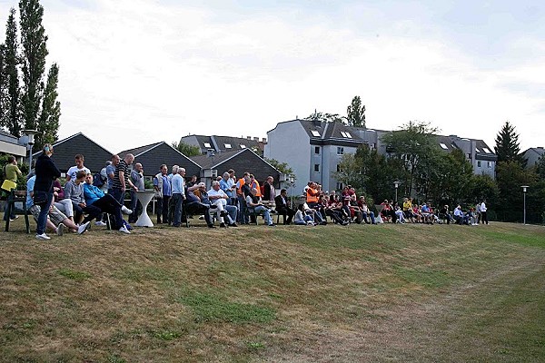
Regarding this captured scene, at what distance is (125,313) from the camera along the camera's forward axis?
33.5 feet

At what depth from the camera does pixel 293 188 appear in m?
79.2

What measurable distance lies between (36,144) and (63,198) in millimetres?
34369

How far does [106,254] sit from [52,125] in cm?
3898

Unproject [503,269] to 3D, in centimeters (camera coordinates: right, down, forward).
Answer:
(983, 377, 2669)

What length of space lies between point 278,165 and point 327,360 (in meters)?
65.9

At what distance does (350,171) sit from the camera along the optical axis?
74875 millimetres

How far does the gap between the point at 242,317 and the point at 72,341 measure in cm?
372

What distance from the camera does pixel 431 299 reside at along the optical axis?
17.8 metres

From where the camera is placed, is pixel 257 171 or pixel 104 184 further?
pixel 257 171

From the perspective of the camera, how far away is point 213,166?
6788 cm

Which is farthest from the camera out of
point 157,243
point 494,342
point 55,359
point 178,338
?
point 157,243

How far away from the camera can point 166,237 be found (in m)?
15.6

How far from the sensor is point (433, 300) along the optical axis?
17.6 meters

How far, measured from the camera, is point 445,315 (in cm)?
1533

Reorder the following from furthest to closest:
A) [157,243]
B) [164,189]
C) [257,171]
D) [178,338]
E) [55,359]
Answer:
1. [257,171]
2. [164,189]
3. [157,243]
4. [178,338]
5. [55,359]

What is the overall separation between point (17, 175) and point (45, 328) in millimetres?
11011

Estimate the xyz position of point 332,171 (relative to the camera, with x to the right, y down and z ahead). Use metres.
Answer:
(7.62, -1.20, 79.19)

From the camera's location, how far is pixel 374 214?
32.5m

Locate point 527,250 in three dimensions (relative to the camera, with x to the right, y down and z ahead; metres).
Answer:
(15.26, 4.16, 37.59)

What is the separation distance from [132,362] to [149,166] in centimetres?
5541

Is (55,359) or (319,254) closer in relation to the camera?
(55,359)

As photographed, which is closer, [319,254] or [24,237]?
[24,237]
